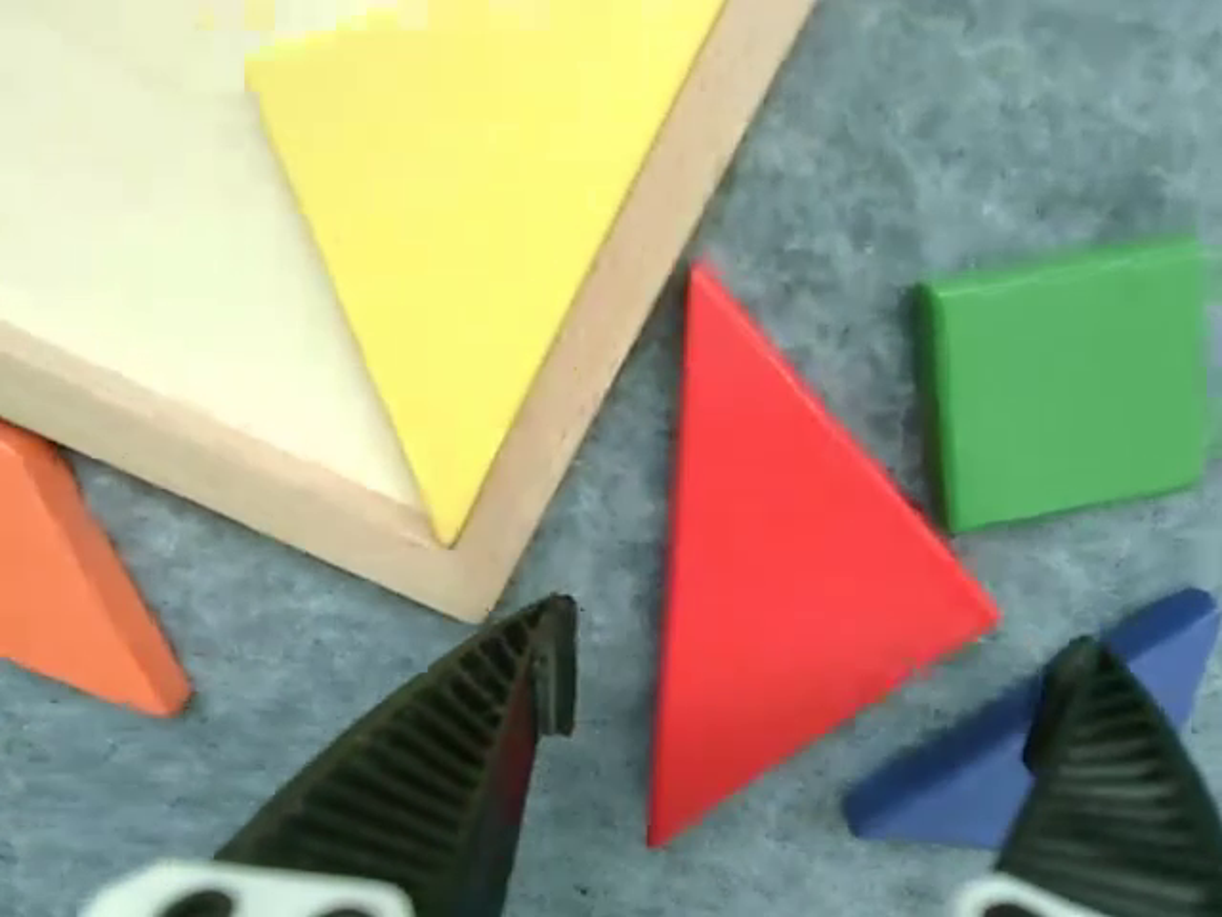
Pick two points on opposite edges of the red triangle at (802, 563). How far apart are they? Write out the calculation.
True size ~ 4.1 cm
Opposite edges: (667, 554), (970, 575)
Size in pixels = sqrt((970 - 667)**2 + (575 - 554)**2) = 304 px
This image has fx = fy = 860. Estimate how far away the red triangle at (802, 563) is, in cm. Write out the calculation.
Depth = focal length * true size / size in pixels = 860 * 4.1 / 304 = 11.6 cm
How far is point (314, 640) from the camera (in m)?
0.139
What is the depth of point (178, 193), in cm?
11.5
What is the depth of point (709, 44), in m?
0.102
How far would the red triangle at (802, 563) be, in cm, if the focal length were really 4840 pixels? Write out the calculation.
Depth = focal length * true size / size in pixels = 4840 * 4.1 / 304 = 65.3 cm
